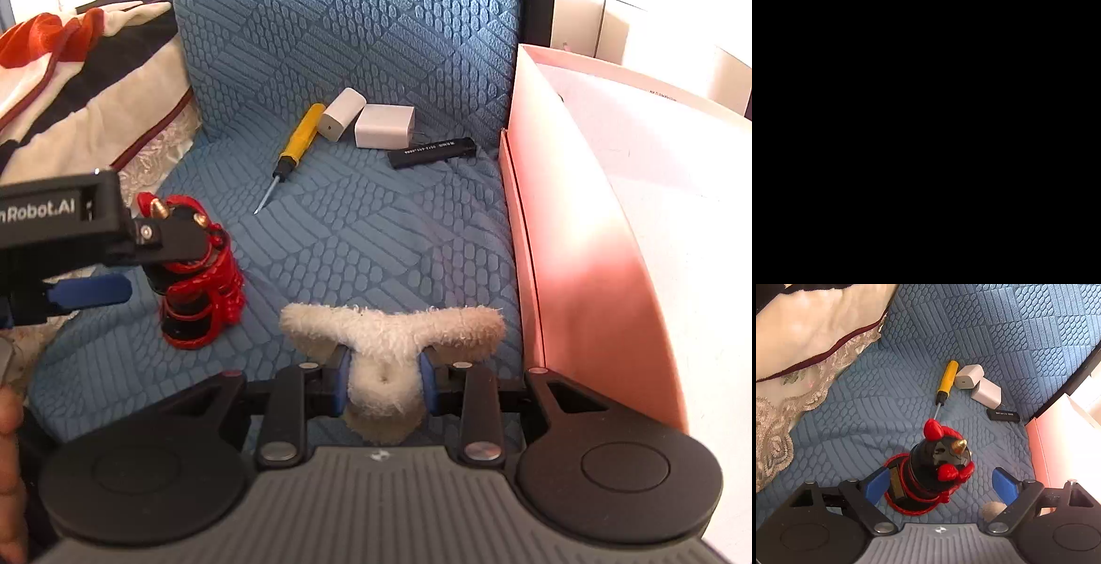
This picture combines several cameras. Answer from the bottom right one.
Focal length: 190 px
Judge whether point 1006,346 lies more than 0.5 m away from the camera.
No.
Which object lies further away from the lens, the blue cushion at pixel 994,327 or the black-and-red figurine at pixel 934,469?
The blue cushion.
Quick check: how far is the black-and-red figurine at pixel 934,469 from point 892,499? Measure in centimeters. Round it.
8 cm.
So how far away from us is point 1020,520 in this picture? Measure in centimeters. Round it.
6 cm.
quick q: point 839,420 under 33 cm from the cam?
Yes.
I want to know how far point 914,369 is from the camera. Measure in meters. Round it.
0.34 m.
